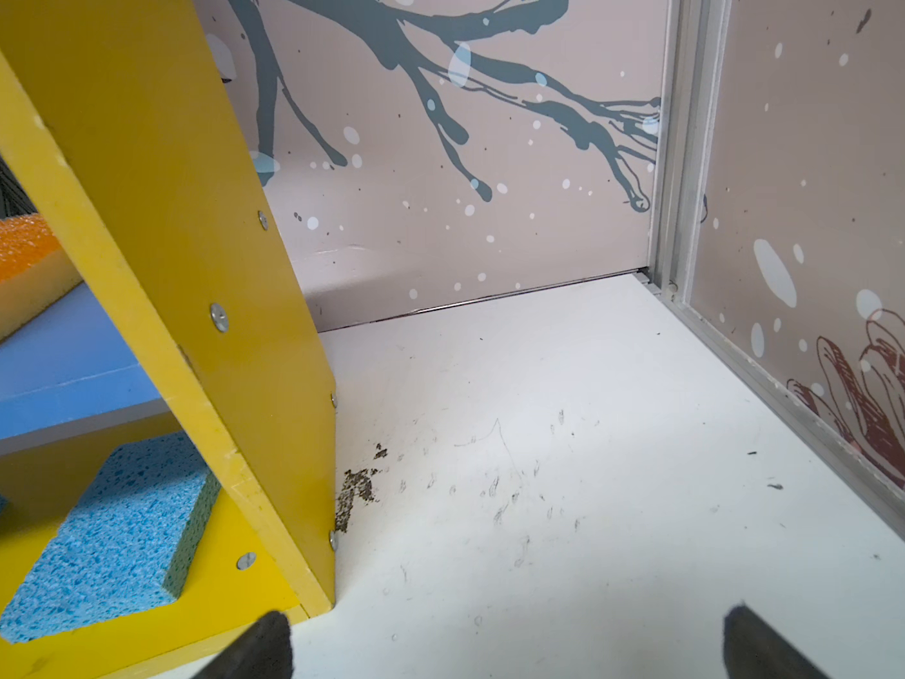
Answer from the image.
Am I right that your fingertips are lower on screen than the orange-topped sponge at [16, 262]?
Yes.
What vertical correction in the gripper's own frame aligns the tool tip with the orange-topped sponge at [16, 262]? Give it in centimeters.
Shift 5.1 cm up.
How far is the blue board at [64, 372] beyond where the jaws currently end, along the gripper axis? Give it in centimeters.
Close to 6.0 cm.
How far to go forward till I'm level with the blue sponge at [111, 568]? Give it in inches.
About 3.8 in, forward only.
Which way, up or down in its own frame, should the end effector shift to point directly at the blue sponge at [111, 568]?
You'd move down.
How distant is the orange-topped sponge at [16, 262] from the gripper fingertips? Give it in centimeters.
The orange-topped sponge at [16, 262] is 21.8 cm away.
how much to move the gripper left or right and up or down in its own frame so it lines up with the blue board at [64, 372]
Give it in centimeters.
Move 13.5 cm to the left and 3.0 cm up.
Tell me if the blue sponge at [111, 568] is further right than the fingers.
No.
